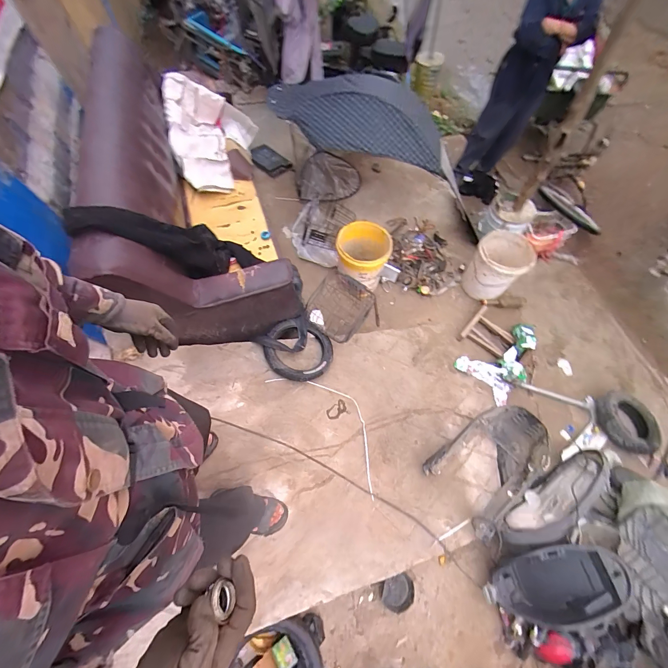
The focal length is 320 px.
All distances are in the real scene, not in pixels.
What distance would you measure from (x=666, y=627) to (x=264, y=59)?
3607mm

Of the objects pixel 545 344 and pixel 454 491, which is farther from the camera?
pixel 545 344

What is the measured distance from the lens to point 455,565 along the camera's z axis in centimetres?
132.8

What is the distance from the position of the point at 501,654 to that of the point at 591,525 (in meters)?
0.616

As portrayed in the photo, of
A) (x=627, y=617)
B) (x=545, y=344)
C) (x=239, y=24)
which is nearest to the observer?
(x=627, y=617)

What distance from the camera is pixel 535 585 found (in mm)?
1272

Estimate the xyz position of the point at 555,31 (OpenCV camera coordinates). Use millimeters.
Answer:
(1118, -1525, 1589)

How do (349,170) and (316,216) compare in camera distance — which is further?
(349,170)

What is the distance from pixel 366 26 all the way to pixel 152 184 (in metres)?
1.500

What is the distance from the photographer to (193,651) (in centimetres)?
29.3

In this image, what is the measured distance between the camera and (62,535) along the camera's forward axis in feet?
0.749

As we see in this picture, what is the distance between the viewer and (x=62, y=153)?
138.0 centimetres

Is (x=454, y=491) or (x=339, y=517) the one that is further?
(x=454, y=491)

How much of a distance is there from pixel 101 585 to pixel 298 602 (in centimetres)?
95.0

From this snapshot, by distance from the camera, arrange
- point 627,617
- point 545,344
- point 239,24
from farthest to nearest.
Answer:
point 239,24 → point 545,344 → point 627,617

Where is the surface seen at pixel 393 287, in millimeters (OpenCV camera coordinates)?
(378, -298, 2010)

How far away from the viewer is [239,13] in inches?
78.81

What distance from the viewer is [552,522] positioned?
4.018 feet

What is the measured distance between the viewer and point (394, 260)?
2.004 meters

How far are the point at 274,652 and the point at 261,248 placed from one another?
171.5 centimetres

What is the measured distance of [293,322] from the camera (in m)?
1.599

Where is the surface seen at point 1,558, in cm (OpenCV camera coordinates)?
(-19.3, 13.0, 18.3)

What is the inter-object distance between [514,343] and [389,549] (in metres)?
1.224
